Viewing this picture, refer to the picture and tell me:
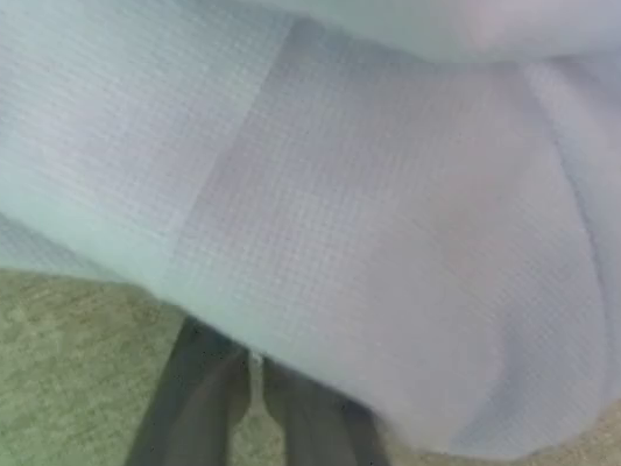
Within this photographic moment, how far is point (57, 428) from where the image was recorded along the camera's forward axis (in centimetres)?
9.1

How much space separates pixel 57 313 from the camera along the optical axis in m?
0.09

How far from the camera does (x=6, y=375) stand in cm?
9.0

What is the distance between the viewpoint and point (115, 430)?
9.3 cm

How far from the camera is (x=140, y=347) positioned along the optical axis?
0.307ft

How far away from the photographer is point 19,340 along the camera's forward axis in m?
0.09

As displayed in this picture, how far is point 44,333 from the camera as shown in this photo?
0.09m
